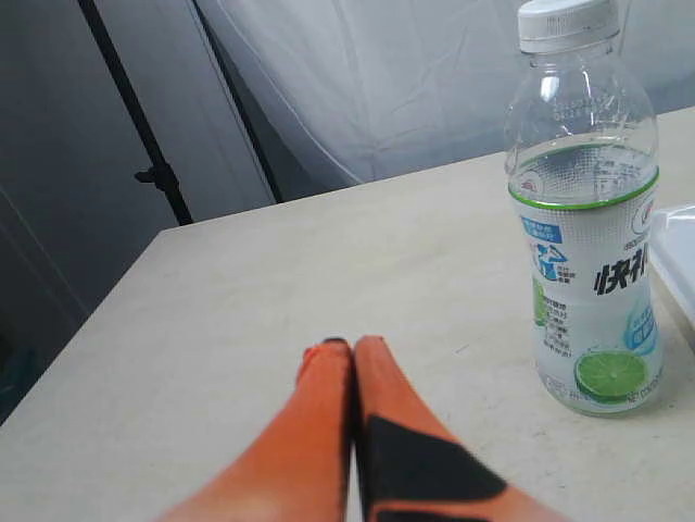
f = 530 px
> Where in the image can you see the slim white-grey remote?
The camera can't see the slim white-grey remote from here.
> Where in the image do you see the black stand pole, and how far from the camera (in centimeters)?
<142, 121>, 84.6 cm
